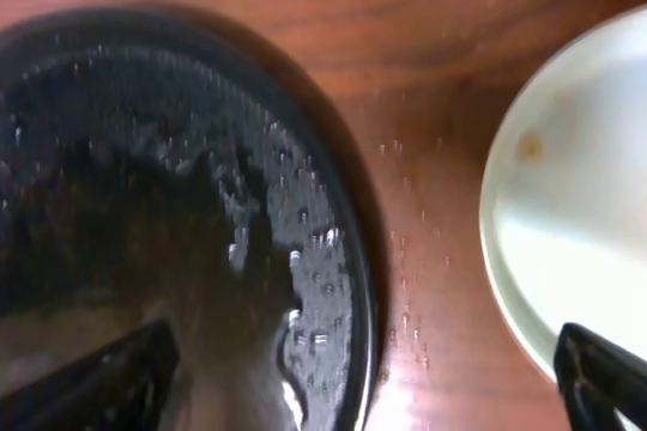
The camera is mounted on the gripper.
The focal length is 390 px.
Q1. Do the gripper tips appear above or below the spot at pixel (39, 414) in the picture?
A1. above

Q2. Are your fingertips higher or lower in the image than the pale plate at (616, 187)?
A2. lower

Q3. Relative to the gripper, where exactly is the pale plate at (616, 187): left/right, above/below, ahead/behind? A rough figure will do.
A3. 122 millimeters to the right / 6 millimeters up / 103 millimeters forward

